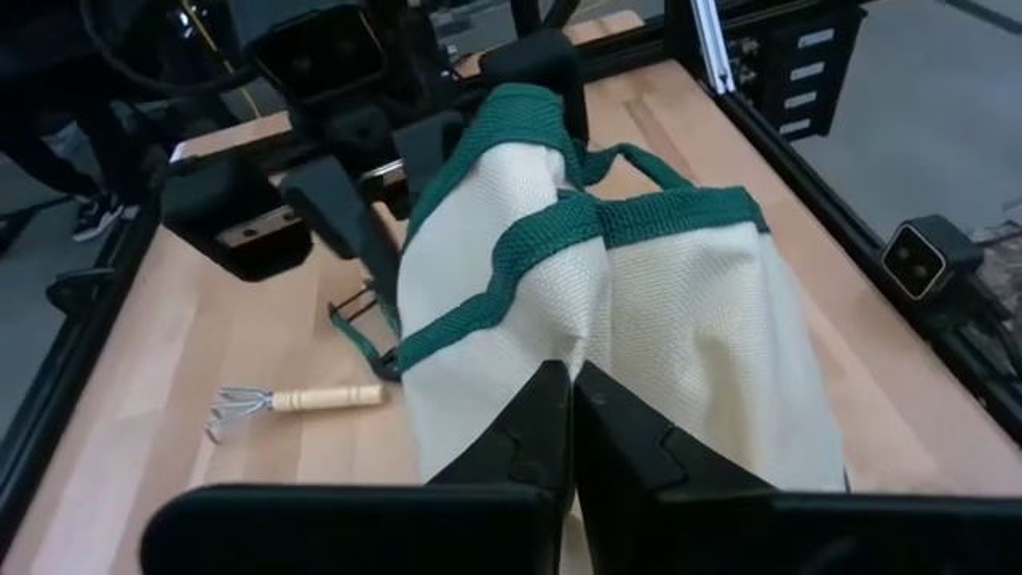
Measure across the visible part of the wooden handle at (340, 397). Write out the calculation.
Real span ≈ 9.6 cm
Edge pixels: (271, 403), (384, 394)
Span in the image = √((384 − 271)² + (403 − 394)²) = 113 px
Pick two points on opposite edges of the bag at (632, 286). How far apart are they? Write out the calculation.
Real span ≈ 11.5 cm
Edge pixels: (400, 279), (795, 291)
Span in the image = √((795 − 400)² + (291 − 279)²) = 395 px
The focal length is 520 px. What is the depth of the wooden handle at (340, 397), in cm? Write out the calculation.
Distance from the camera = focal length × real span / span in the image = 520 × 9.6 / 113 = 44.2 cm
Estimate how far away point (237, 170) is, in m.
0.219
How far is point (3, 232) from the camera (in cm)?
258.0
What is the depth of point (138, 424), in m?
0.463
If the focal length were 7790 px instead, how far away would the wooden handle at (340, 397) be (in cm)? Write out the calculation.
Distance from the camera = focal length × real span / span in the image = 7790 × 9.6 / 113 = 661.8 cm
